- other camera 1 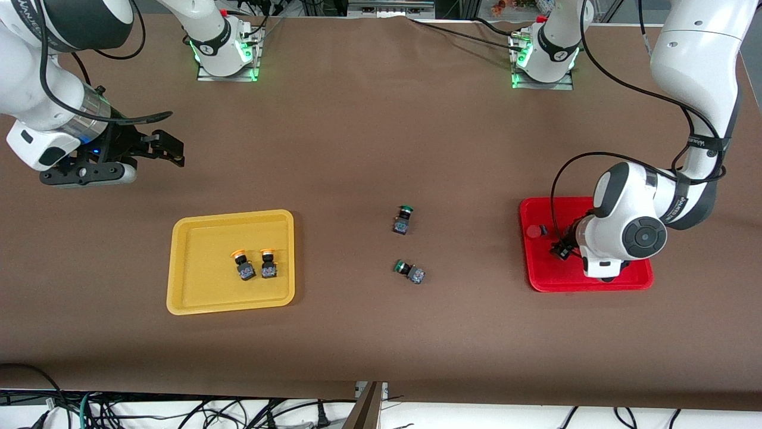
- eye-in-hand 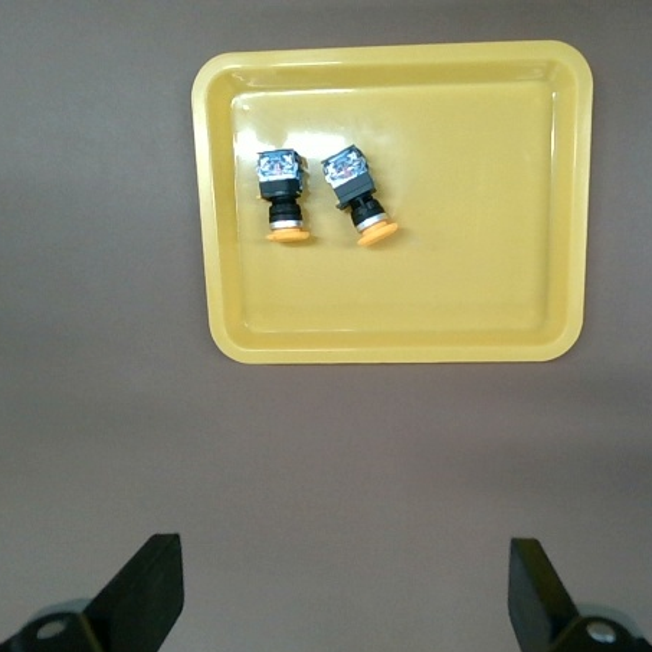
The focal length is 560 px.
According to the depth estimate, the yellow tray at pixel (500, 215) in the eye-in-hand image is 50.1 cm from the camera.
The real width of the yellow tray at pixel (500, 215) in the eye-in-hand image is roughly 33.7 cm.
